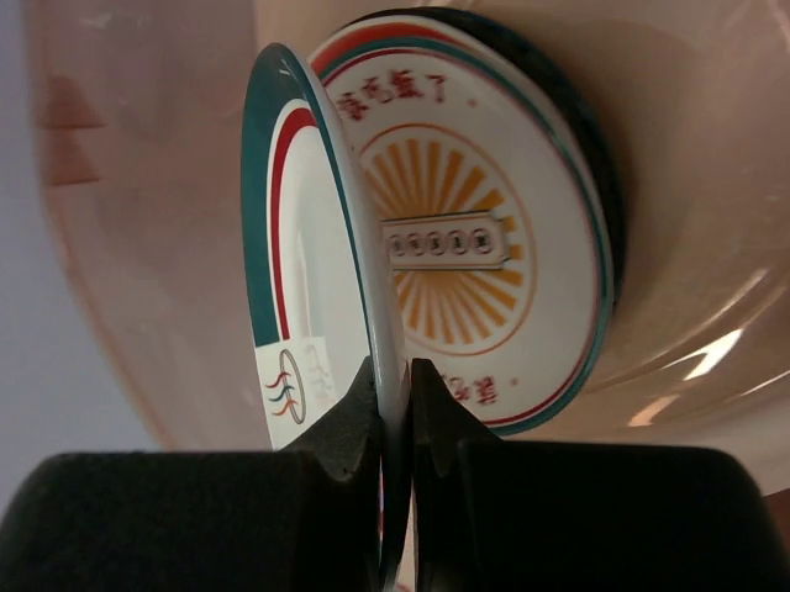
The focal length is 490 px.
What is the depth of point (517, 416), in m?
0.243
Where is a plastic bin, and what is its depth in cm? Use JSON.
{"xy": [136, 221], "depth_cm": 30.2}
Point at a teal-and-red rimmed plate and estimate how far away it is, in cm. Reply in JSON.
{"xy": [309, 270], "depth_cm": 22.2}
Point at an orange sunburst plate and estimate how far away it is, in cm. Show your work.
Pixel: (494, 246)
Edge pixels: (430, 43), (547, 417)
Size in pixels = √((547 - 430)² + (417 - 43)²) = 392 px
Physical size ≈ 17.8 cm
Depth = focal length · physical size / size in pixels = 490 · 17.8 / 392 = 22.2 cm
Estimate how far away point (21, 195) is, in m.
0.285
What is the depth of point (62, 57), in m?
0.216
